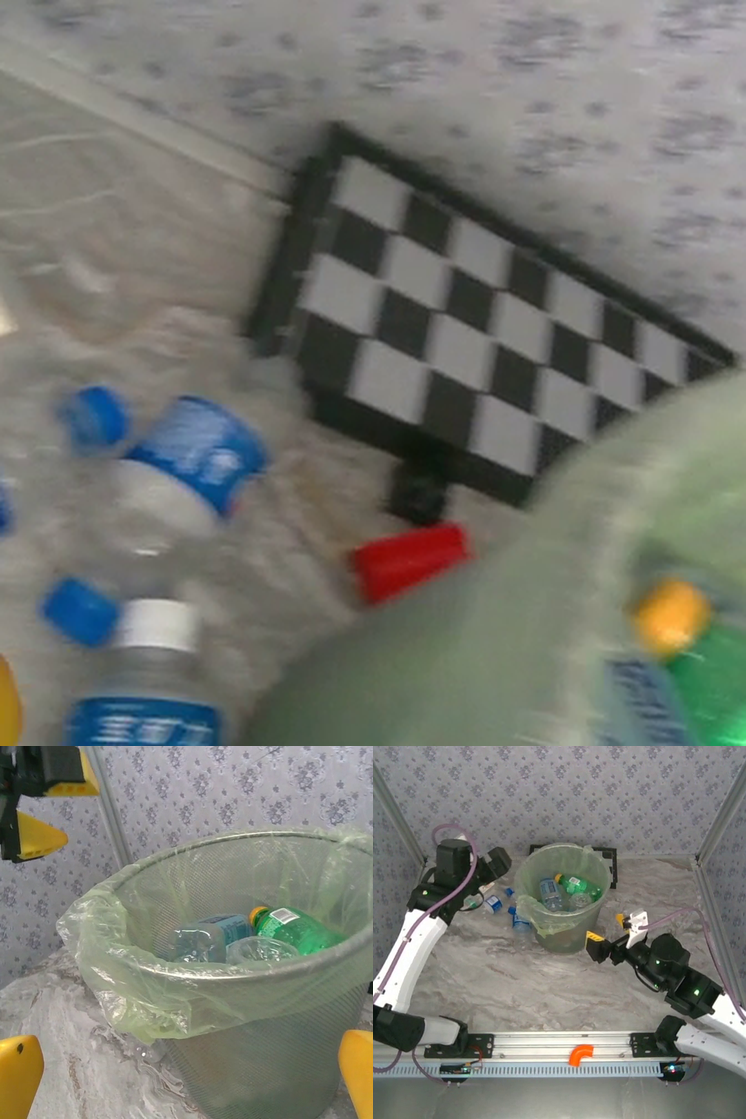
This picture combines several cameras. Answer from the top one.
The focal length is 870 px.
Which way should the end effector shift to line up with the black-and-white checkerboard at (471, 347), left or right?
right
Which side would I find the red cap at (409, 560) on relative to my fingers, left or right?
left
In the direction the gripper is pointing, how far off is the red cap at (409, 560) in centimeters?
30.9 centimetres
